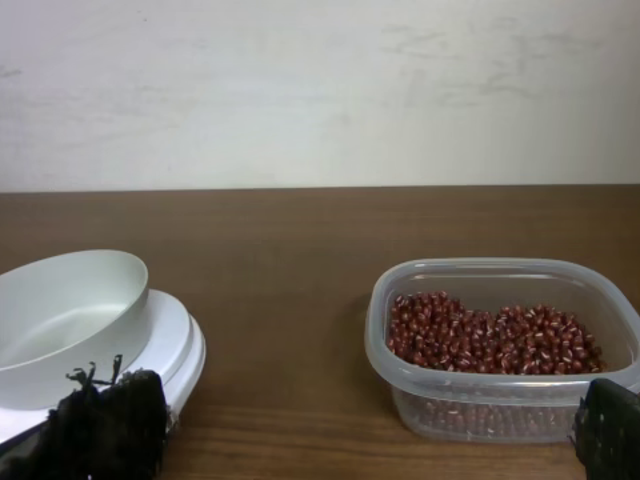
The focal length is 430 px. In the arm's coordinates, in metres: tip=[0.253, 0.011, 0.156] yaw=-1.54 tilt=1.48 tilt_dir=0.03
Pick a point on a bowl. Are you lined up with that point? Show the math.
Bowl: at (47, 327)
Spot straight below the gripper: below the image
Gap right in the image ≈ -0.248 m
Gap up in the image ≈ 0.174 m
Image right, in the arm's axes = (cos(yaw), sin(yaw)) = (cos(-1.54), sin(-1.54)) = (0.031, -1.000)
Image up, in the arm's axes = (-sin(yaw), cos(yaw)) = (1.000, 0.031)
Move = gap right · image right + gap up · image up = -0.248 · (0.031, -1.000) + 0.174 · (1.000, 0.031) = (0.166, 0.253) m
New position = tip + move = (0.253, 0.011) + (0.166, 0.253) = (0.419, 0.264) m
Distance to move = √(0.166² + 0.253²) = 0.303 m
Lined up (within 0.02 m)? 0.303 ≥ 0.02, so no
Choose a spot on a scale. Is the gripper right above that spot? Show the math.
Scale: at (174, 354)
Spot straight below the gripper: below the image
Gap right in the image ≈ -0.146 m
Gap up in the image ≈ 0.152 m
Image right, in the arm's axes = (cos(yaw), sin(yaw)) = (cos(-1.54), sin(-1.54)) = (0.031, -1.000)
Image up, in the arm's axes = (-sin(yaw), cos(yaw)) = (1.000, 0.031)
Move = gap right · image right + gap up · image up = -0.146 · (0.031, -1.000) + 0.152 · (1.000, 0.031) = (0.147, 0.151) m
New position = tip + move = (0.253, 0.011) + (0.147, 0.151) = (0.400, 0.162) m
Distance to move = √(0.147² + 0.151²) = 0.211 m
Lined up (within 0.02 m)? 0.211 ≥ 0.02, so no
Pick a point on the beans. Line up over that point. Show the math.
Beans: at (490, 332)
Spot straight below the gripper: below the image
Gap right in the image ≈ 0.068 m
Gap up in the image ≈ 0.154 m
Image right, in the arm's axes = (cos(yaw), sin(yaw)) = (cos(-1.54), sin(-1.54)) = (0.031, -1.000)
Image up, in the arm's axes = (-sin(yaw), cos(yaw)) = (1.000, 0.031)
Move = gap right · image right + gap up · image up = 0.068 · (0.031, -1.000) + 0.154 · (1.000, 0.031) = (0.156, -0.063) m
New position = tip + move = (0.253, 0.011) + (0.156, -0.063) = (0.409, -0.052) m
Distance to move = √(0.156² + (-0.063)²) = 0.168 m
Lined up before moving (within 0.02 m)? 0.168 ≥ 0.02, so no
